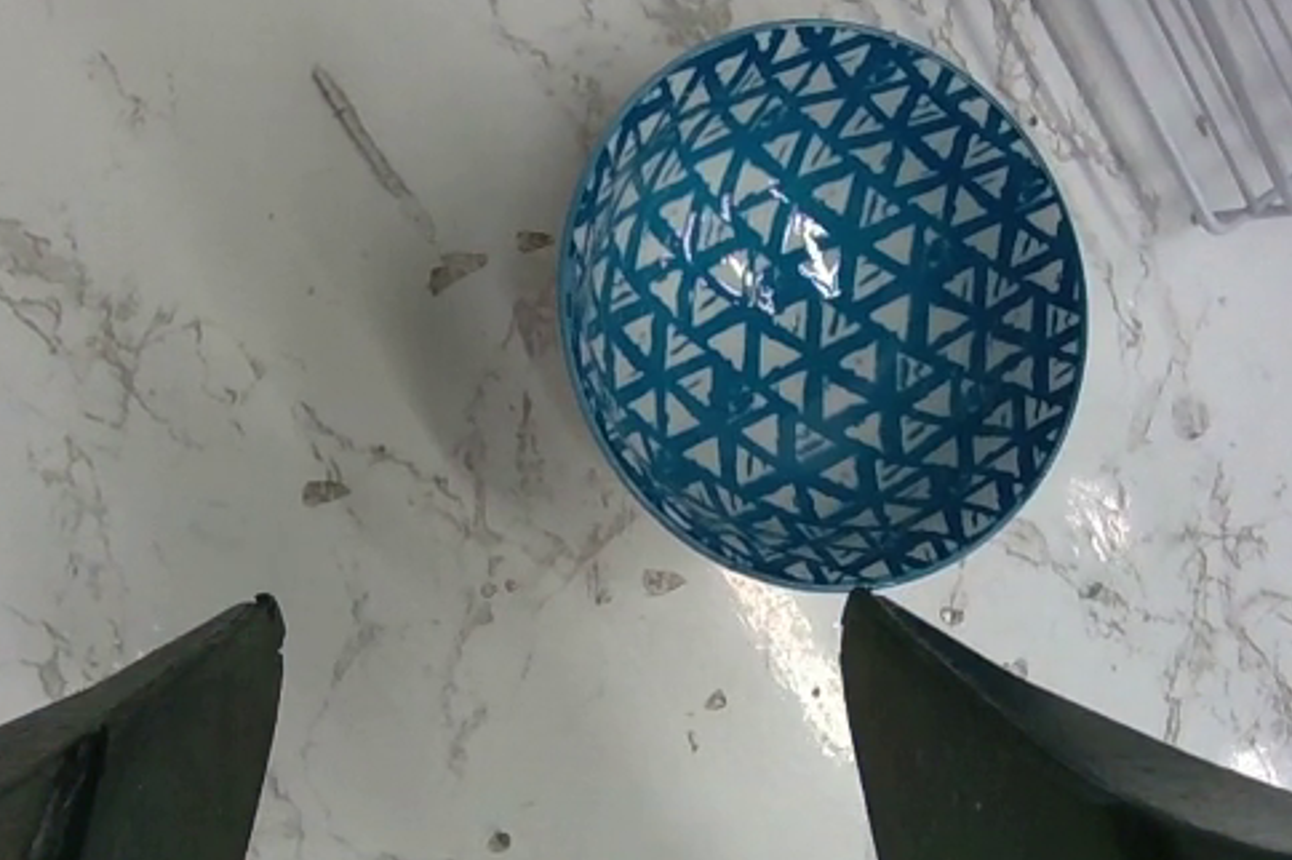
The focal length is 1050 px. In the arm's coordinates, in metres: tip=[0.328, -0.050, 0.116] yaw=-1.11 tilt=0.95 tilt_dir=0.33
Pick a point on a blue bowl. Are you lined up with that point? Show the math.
Blue bowl: pixel (826, 303)
Spot straight below the gripper: (484, 597)
Offset right in the picture ≈ 0.084 m
Offset up in the picture ≈ 0.072 m
Picture right, in the arm's axes = (cos(yaw), sin(yaw)) = (cos(-1.11), sin(-1.11)) = (0.445, -0.896)
Picture up, in the arm's axes = (-sin(yaw), cos(yaw)) = (0.896, 0.445)
Move = offset right × picture right + offset up × picture up = 0.084 × (0.445, -0.896) + 0.072 × (0.896, 0.445) = (0.102, -0.043) m
New position = tip + move = (0.328, -0.050) + (0.102, -0.043) = (0.430, -0.093) m
Distance to move = √(0.102² + (-0.043)²) = 0.111 m
Lined up (within 0.02 m)? 0.111 ≥ 0.02, so no
